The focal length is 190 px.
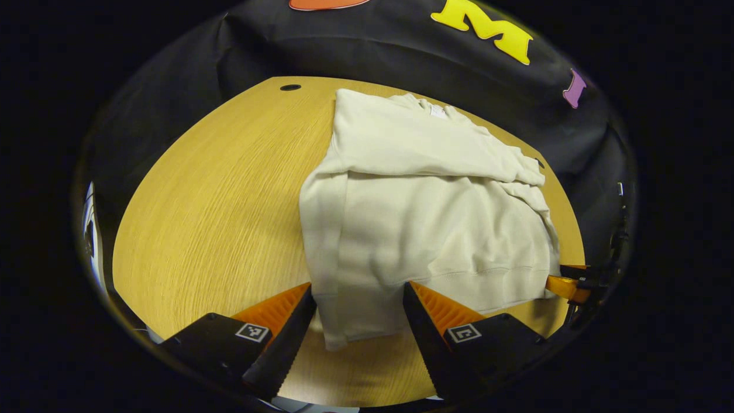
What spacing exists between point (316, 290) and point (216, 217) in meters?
0.126

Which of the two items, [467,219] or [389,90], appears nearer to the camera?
[467,219]

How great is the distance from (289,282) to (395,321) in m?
0.091

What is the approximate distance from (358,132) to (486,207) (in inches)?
7.52

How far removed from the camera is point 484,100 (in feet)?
1.429

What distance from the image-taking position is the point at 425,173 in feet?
0.660

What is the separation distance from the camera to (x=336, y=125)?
228 millimetres

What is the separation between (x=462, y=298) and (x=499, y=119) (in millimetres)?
685

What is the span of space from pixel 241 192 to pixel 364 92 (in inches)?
14.78

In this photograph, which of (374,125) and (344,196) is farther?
(374,125)

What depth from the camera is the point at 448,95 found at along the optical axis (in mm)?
449

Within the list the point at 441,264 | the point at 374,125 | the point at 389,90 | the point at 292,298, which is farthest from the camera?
the point at 389,90

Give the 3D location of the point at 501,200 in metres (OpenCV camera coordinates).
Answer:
(0.174, -0.010, 0.197)

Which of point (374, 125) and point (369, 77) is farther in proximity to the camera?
point (369, 77)

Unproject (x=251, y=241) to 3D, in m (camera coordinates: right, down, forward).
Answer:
(-0.100, 0.034, 0.137)

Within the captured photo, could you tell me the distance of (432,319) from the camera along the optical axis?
83mm

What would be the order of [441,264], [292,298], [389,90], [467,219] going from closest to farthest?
[292,298] → [441,264] → [467,219] → [389,90]

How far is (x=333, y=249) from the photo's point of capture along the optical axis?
0.463 ft

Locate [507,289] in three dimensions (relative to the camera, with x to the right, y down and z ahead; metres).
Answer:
(0.148, 0.097, 0.137)

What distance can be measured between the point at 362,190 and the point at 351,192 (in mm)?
11

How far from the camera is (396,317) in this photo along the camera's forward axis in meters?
0.122

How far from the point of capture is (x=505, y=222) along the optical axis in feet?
0.590

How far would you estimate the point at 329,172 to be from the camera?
17.7 cm
